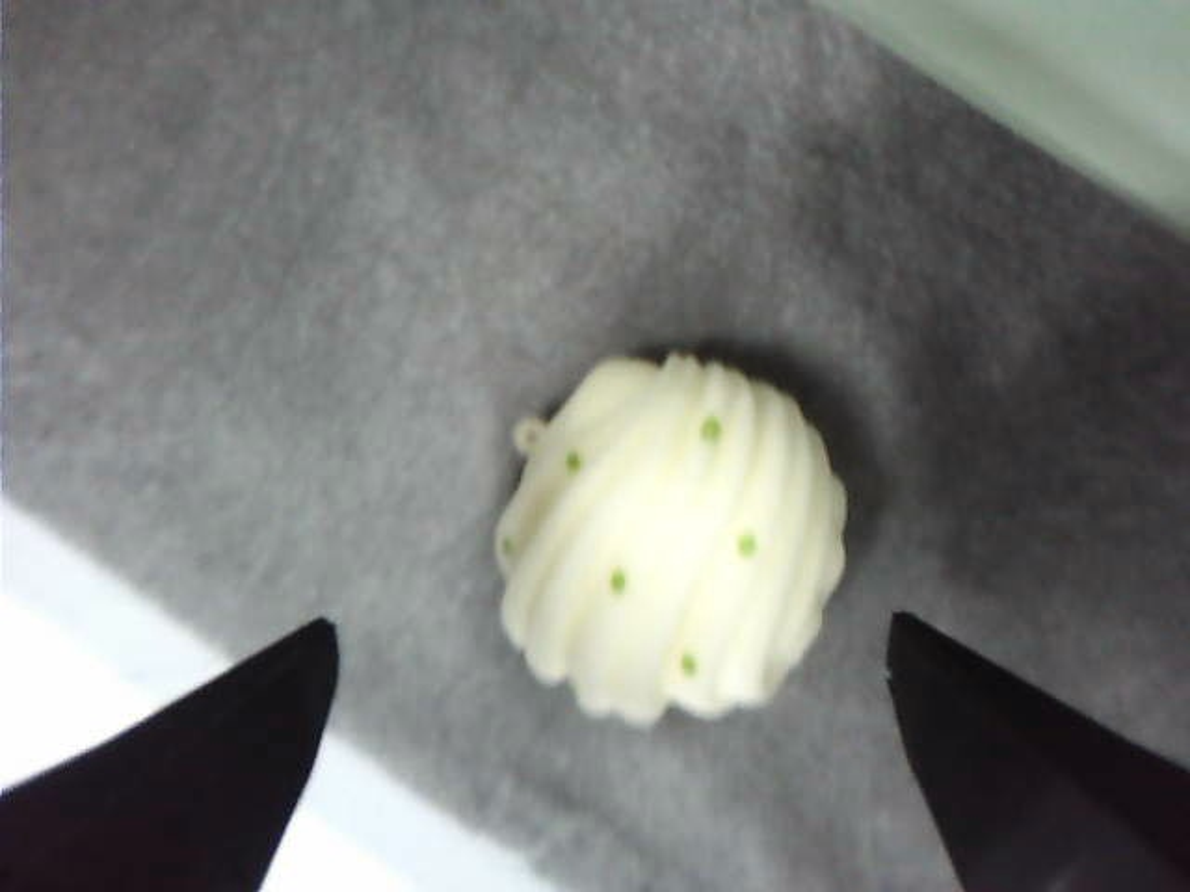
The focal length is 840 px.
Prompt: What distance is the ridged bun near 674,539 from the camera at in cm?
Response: 12.1 cm

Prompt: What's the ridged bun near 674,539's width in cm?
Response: 5.5 cm

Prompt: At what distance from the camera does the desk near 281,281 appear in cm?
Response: 15.1 cm

